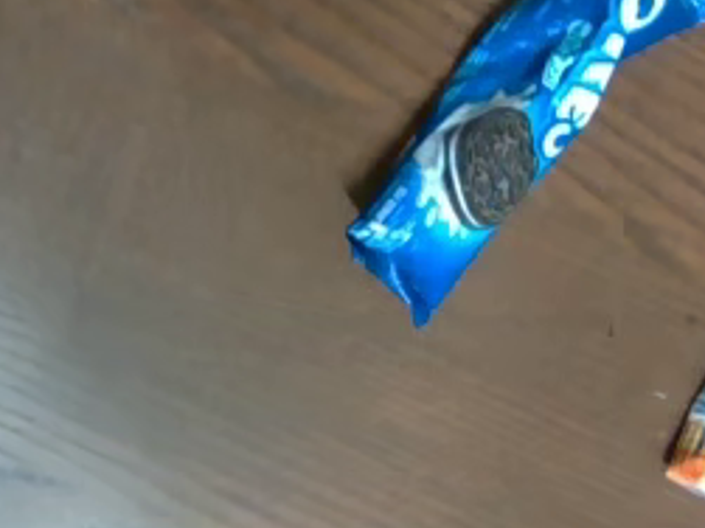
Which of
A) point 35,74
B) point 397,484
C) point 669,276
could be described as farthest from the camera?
point 669,276

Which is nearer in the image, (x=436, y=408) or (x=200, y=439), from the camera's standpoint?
(x=200, y=439)

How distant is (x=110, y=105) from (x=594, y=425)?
25.1cm

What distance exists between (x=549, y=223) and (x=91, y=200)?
0.194 m

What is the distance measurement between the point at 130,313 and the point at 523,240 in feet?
0.556

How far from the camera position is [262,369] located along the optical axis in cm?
37.9

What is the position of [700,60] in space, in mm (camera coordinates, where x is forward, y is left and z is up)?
(424, -146, 88)

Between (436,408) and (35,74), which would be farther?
(436,408)

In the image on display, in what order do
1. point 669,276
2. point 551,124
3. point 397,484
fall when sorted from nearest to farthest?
point 551,124 < point 397,484 < point 669,276

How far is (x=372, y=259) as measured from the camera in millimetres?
370

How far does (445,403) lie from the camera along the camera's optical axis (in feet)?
1.325

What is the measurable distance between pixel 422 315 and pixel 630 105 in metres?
0.130

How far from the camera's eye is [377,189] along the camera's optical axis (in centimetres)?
38.5

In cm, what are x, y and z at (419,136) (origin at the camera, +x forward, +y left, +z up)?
(38.8, -2.6, 5.3)

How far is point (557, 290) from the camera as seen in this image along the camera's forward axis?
0.415 meters

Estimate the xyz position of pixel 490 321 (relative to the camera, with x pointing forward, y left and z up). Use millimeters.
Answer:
(407, -56, -25)

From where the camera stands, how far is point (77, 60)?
1.127ft

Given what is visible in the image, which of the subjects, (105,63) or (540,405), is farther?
(540,405)

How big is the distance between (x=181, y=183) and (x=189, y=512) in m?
0.136

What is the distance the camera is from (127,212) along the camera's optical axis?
13.99 inches

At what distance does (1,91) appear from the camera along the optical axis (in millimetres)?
336

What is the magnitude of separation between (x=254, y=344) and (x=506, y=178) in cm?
11.9

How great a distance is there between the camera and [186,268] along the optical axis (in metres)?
0.365
